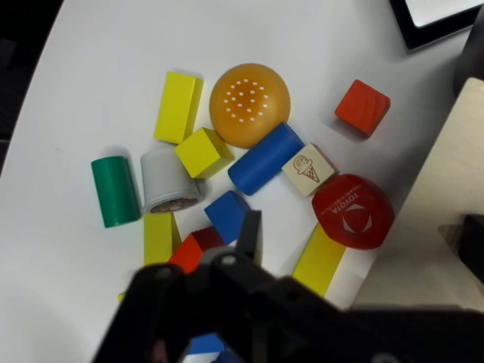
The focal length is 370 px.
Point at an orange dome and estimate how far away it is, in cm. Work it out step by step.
Location: (250, 96)
Endpoints: (214, 127), (281, 78)
Size in pixels = sqrt((281 - 214)^2 + (127 - 78)^2) = 83 px
Actual size ≈ 6.7 cm
Distance = focal length * actual size / size in pixels = 370 * 6.7 / 83 = 29.9 cm
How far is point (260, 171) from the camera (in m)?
0.283
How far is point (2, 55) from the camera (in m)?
1.323
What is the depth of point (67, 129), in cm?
35.7
